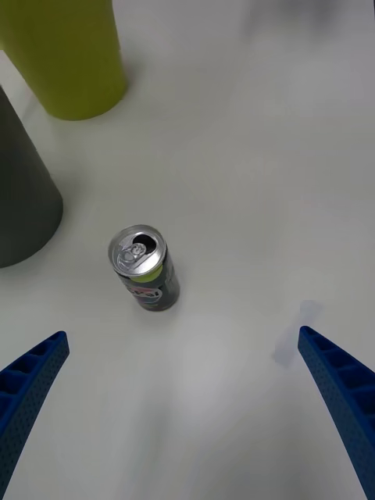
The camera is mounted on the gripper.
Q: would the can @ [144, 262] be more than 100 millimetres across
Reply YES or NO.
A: NO.
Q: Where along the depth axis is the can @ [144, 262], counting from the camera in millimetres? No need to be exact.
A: I'd estimate 266 millimetres.
